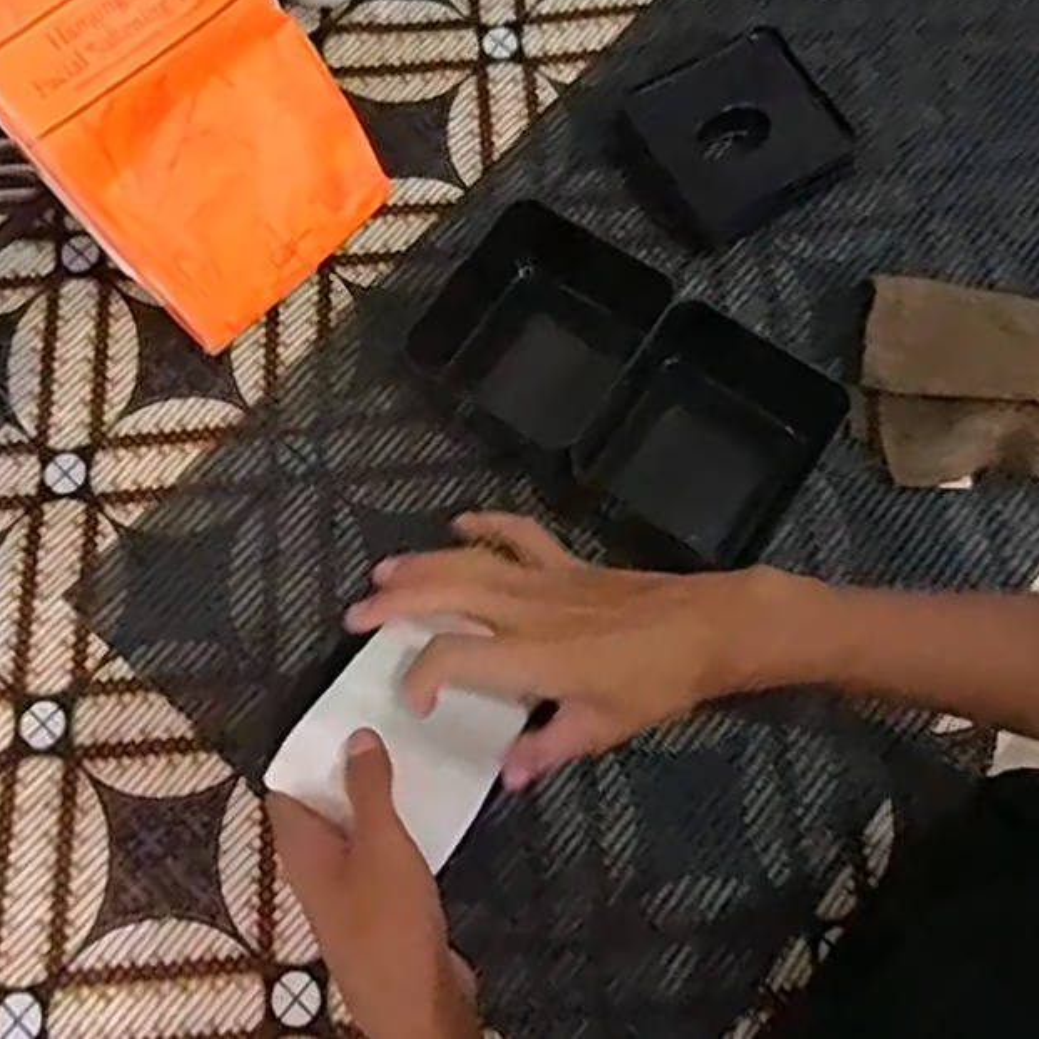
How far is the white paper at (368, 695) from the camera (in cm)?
48.9
